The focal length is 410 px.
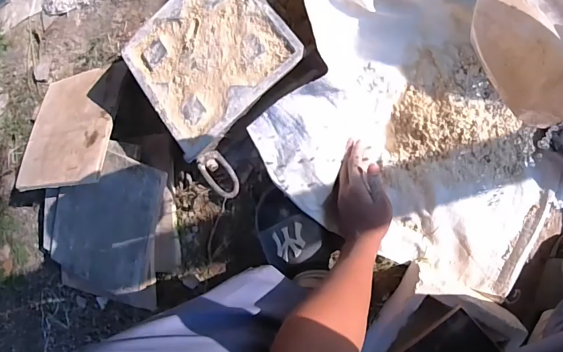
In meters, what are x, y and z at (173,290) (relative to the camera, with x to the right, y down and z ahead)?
(-0.211, 0.207, 0.735)

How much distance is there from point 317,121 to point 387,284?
28.3cm

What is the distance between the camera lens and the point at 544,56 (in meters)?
0.19

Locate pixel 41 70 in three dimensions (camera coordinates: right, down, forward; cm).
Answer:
(-60.0, -24.1, 85.6)

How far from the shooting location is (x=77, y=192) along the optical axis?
29.05 inches

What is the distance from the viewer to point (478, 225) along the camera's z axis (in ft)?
1.97

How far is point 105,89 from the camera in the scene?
75.6cm

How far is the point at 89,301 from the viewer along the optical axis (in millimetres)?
811

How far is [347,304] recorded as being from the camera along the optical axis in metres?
0.45

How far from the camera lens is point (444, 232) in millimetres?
614

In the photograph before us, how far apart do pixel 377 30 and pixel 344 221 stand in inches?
12.40

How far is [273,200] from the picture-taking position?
0.68 meters

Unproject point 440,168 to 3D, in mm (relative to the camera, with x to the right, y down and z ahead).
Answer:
(251, -13, 624)

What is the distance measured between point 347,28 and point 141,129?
1.451ft

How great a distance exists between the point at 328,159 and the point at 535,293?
1.383 ft

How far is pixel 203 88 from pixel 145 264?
32.7cm

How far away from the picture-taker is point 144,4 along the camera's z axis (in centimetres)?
78.3
